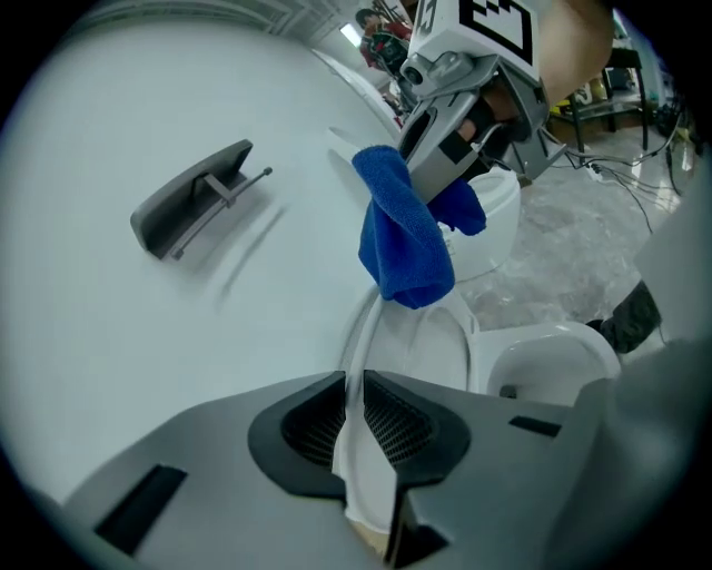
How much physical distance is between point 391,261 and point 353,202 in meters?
0.69

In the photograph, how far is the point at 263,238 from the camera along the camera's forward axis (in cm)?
36.2

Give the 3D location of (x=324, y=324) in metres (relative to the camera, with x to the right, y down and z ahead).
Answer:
(-0.081, 0.099, 0.436)

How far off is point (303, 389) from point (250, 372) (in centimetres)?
28.7

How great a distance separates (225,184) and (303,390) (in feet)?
1.55

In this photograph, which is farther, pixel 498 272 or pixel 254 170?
pixel 498 272

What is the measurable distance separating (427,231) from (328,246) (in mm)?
457

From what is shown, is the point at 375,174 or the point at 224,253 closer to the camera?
the point at 375,174

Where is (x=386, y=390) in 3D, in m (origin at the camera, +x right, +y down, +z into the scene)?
(0.017, 0.056, 0.082)

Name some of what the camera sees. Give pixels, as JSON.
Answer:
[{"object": "cloth", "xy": [407, 238]}]

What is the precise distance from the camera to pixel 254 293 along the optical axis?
12.66 inches

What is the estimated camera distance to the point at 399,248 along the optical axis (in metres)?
0.11

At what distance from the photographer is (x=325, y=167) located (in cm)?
61.1

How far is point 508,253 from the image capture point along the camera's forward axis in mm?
749

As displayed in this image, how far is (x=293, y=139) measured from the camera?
1.661 feet

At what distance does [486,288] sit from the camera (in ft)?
2.77

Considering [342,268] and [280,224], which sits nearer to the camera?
[280,224]

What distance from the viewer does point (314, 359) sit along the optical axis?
0.39 meters
